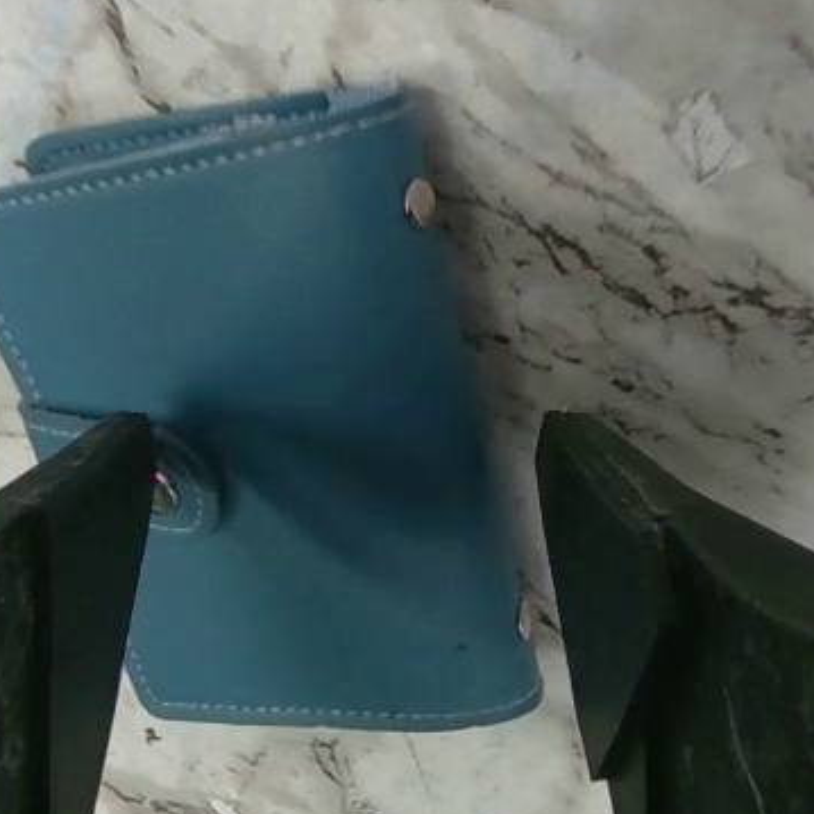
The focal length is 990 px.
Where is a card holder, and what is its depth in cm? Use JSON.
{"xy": [207, 277], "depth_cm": 14.0}
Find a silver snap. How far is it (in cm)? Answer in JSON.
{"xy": [422, 200], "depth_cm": 13.3}
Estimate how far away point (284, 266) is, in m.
0.14
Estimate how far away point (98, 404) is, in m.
0.16
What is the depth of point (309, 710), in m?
0.17
